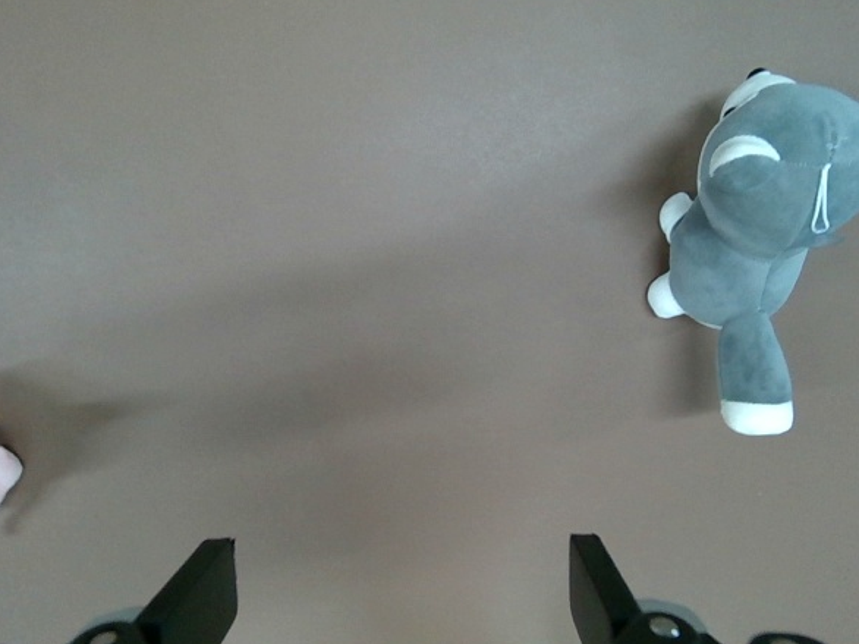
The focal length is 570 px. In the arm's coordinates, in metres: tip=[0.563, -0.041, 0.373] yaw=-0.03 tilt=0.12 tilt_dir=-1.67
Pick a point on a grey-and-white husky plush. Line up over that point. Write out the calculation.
Grey-and-white husky plush: at (767, 217)
Spot straight below the gripper: (427, 309)
Error right in the picture ≈ 0.234 m
Error up in the picture ≈ 0.084 m
Picture right, in the arm's axes = (cos(yaw), sin(yaw)) = (cos(-0.03), sin(-0.03)) = (1.000, -0.030)
Picture up, in the arm's axes = (-sin(yaw), cos(yaw)) = (0.030, 1.000)
Move = error right · picture right + error up · picture up = 0.234 · (1.000, -0.030) + 0.084 · (0.030, 1.000) = (0.237, 0.077) m
Target = tip + move = (0.563, -0.041) + (0.237, 0.077) = (0.800, 0.036) m
Distance to move = √(0.237² + 0.077²) = 0.249 m
Lined up before the move (within 0.02 m)? 0.249 ≥ 0.02, so no
